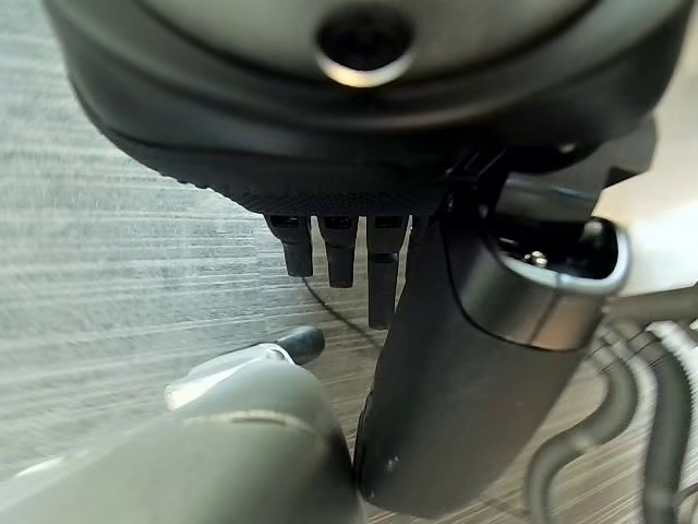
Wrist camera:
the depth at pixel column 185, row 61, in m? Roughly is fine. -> About 0.05 metres.
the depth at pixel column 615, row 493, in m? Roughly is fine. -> About 0.88 metres.
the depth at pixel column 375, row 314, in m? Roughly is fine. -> About 0.16 metres.
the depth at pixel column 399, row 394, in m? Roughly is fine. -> About 0.09 metres.
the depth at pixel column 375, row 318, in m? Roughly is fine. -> About 0.17 metres.
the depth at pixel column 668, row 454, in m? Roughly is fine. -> About 0.40 metres.
